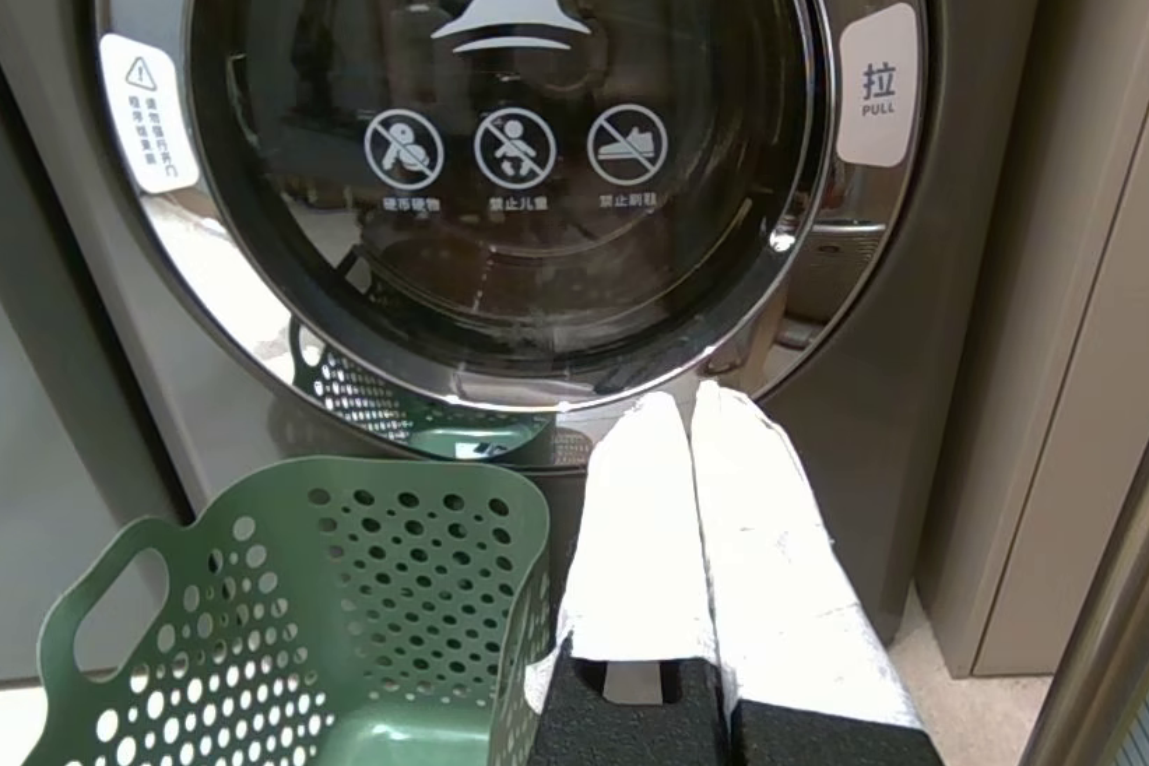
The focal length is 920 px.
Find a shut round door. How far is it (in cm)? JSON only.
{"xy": [510, 158], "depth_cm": 60.7}
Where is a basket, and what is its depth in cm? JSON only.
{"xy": [276, 703], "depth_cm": 80.5}
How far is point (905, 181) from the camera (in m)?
0.61
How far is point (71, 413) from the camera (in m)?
0.77
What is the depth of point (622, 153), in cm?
60.5
